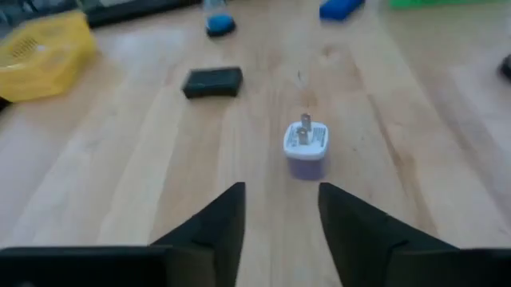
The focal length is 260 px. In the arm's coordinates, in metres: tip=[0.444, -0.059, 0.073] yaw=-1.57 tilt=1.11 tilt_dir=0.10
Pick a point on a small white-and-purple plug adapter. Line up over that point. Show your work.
Small white-and-purple plug adapter: pixel (306, 149)
Spot straight below the gripper: (296, 254)
Gap right in the picture ≈ 0.015 m
Gap up in the picture ≈ 0.056 m
Picture right, in the arm's axes = (cos(yaw), sin(yaw)) = (cos(-1.57), sin(-1.57)) = (0.001, -1.000)
Picture up, in the arm's axes = (-sin(yaw), cos(yaw)) = (1.000, 0.001)
Move = gap right × picture right + gap up × picture up = 0.015 × (0.001, -1.000) + 0.056 × (1.000, 0.001) = (0.056, -0.015) m
New position = tip + move = (0.444, -0.059) + (0.056, -0.015) = (0.500, -0.074) m
Length of the move = √(0.056² + (-0.015)²) = 0.058 m
Lined up to begin with (within 0.02 m)? 0.058 ≥ 0.02, so no
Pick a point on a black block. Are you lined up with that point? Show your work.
Black block: pixel (212, 82)
Spot straight below the gripper: (296, 254)
Gap right in the picture ≈ -0.070 m
Gap up in the picture ≈ 0.179 m
Picture right, in the arm's axes = (cos(yaw), sin(yaw)) = (cos(-1.57), sin(-1.57)) = (0.001, -1.000)
Picture up, in the arm's axes = (-sin(yaw), cos(yaw)) = (1.000, 0.001)
Move = gap right × picture right + gap up × picture up = -0.070 × (0.001, -1.000) + 0.179 × (1.000, 0.001) = (0.179, 0.070) m
New position = tip + move = (0.444, -0.059) + (0.179, 0.070) = (0.623, 0.011) m
Length of the move = √(0.179² + 0.070²) = 0.192 m
Lined up (within 0.02 m)? 0.192 ≥ 0.02, so no
